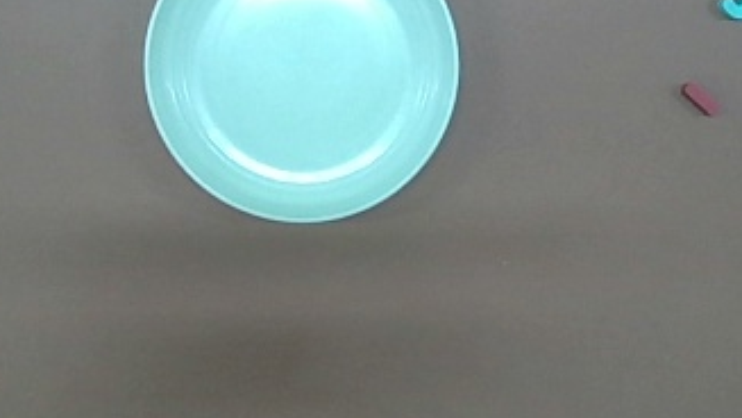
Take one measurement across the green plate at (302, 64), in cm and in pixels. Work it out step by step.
Physical size ≈ 19.9 cm
Edge pixels: (144, 67), (459, 67)
Size in the image = 459 - 144 = 315 px
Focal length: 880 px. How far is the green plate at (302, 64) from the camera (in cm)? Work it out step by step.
Depth = focal length × physical size / size in the image = 880 × 19.9 / 315 = 55.6 cm
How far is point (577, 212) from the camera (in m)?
0.59
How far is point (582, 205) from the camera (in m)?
0.59
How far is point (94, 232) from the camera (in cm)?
58.7
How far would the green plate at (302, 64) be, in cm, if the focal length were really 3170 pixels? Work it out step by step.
Depth = focal length × physical size / size in the image = 3170 × 19.9 / 315 = 200.3 cm
